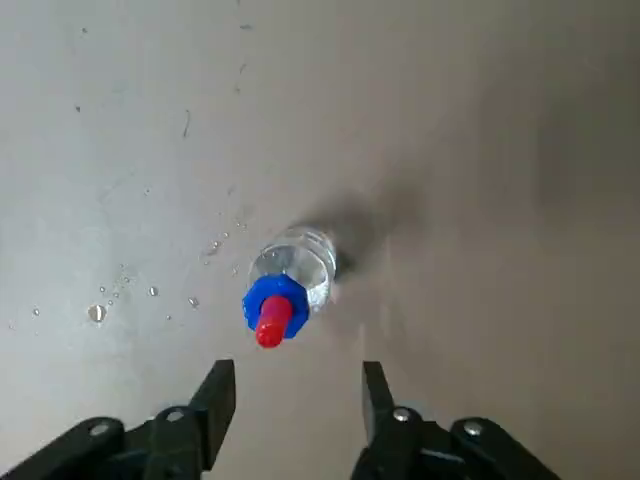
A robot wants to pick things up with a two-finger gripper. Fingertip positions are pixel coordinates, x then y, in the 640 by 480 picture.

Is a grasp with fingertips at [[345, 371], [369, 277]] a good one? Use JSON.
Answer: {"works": false, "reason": "misses"}

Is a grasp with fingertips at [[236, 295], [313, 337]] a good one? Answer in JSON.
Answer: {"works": true}

